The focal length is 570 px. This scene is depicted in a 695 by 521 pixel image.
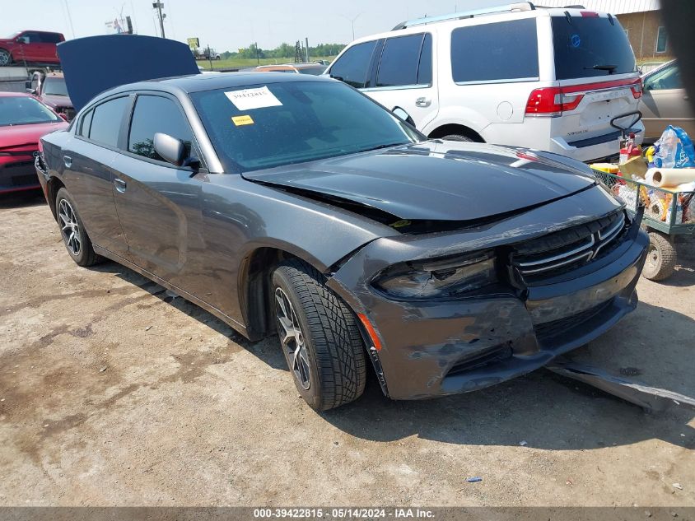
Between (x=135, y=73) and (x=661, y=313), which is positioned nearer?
(x=661, y=313)

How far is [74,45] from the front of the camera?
684 centimetres

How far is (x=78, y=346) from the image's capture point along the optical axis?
375 cm

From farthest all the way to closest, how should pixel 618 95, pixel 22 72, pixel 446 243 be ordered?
pixel 22 72 → pixel 618 95 → pixel 446 243

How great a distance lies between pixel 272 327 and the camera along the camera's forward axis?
315cm

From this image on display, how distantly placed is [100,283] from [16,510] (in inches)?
109

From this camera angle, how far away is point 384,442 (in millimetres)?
2578

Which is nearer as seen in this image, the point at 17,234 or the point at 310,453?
the point at 310,453

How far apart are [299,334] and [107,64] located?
5.72 metres

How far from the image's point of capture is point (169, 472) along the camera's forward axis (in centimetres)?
249

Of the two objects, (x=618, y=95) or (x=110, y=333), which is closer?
(x=110, y=333)

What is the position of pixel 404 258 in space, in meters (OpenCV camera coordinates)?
(0.23, -0.01, 2.25)

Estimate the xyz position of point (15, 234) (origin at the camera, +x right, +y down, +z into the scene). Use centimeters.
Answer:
(-388, -30, 666)

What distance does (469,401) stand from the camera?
9.25 feet

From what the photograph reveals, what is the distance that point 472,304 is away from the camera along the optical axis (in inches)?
90.2

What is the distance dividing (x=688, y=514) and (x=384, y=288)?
4.50ft

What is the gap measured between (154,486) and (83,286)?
2.90 metres

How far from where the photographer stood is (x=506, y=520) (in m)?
2.09

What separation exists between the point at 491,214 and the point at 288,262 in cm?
97

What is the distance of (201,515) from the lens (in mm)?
2249

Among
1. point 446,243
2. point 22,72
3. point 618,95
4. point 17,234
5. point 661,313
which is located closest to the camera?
point 446,243

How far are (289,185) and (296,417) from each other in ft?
3.76

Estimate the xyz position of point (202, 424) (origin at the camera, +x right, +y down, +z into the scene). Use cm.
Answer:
(-72, 81, 282)
